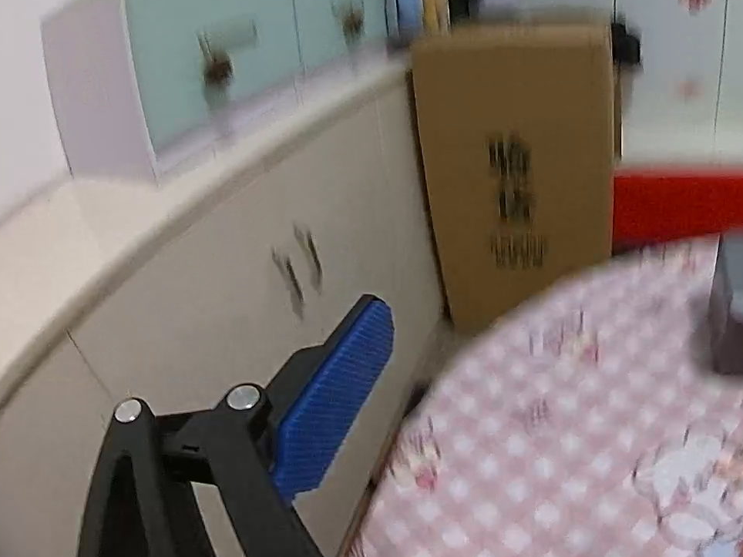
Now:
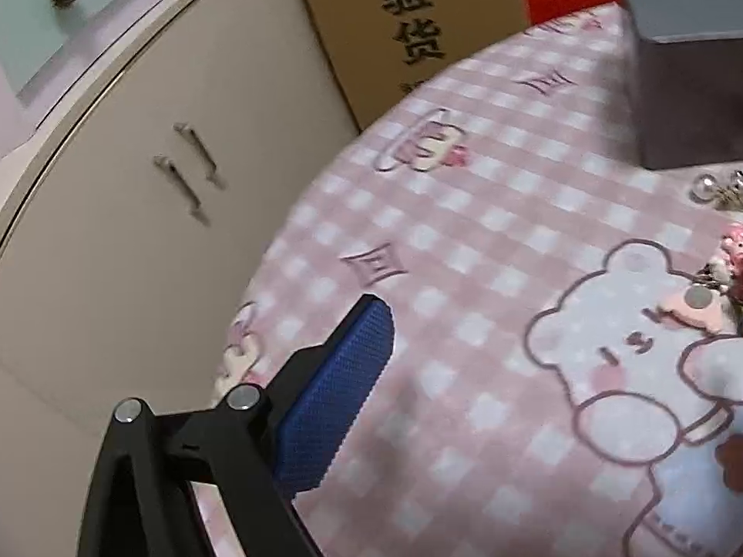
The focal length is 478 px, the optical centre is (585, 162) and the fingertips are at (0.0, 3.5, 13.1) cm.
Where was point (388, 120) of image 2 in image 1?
[536, 312]
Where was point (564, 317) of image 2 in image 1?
[657, 465]
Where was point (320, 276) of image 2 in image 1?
[488, 414]
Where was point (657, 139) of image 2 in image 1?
[727, 358]
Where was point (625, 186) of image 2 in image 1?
[702, 390]
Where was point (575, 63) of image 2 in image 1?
[677, 295]
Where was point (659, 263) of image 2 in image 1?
[716, 444]
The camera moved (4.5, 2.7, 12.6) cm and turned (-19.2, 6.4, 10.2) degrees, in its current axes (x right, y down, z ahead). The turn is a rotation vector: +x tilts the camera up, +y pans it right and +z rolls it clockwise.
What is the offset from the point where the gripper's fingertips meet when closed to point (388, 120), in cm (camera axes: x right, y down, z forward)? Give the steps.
In image 1: (536, 312)
Lens distortion: too large to triangulate
Estimated depth ≈ 26.8 cm
Right of the camera ≈ -11.7 cm
Down from the camera ≈ -2.5 cm
Offset = (right, down, depth) - fingertips = (-11.7, -2.5, 26.8) - (0.0, 3.5, 13.1) = (-11.7, -6.0, 13.7) cm
If I closed now, would that point be between the fingertips? no
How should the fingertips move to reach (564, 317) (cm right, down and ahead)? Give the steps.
In image 1: (657, 465)
Lens distortion: too large to triangulate
Estimated depth ≈ 16.7 cm
Right of the camera ≈ -0.7 cm
Down from the camera ≈ 5.6 cm
Offset = (right, down, depth) - fingertips = (-0.7, 5.6, 16.7) - (0.0, 3.5, 13.1) = (-0.7, 2.1, 3.6) cm
If I closed now, would that point be between the fingertips? no
